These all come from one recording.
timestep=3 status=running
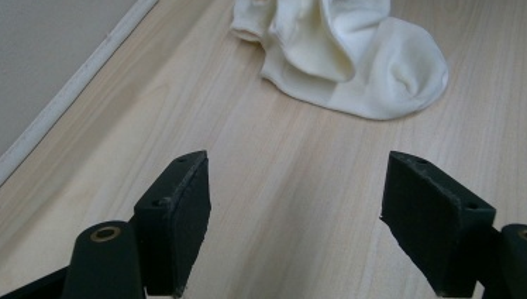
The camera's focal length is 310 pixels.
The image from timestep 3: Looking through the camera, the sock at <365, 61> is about 214 mm away.
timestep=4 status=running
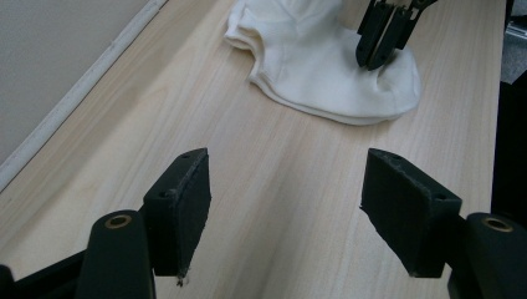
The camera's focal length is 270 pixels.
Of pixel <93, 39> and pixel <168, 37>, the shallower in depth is pixel <93, 39>.
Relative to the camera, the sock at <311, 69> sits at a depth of 211 mm.
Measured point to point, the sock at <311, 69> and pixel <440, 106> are 102 mm apart.
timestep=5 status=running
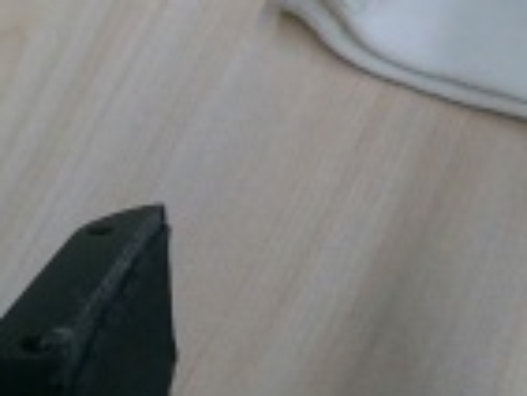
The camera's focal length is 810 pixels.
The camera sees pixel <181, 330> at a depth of 169 mm.
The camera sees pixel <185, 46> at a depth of 196 mm.
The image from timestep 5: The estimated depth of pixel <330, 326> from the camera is 168 mm.
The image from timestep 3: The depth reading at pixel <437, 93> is 197 mm.
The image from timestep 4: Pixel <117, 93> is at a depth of 194 mm.
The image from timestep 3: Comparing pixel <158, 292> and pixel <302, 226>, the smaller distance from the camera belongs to pixel <158, 292>.
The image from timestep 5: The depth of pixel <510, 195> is 178 mm.
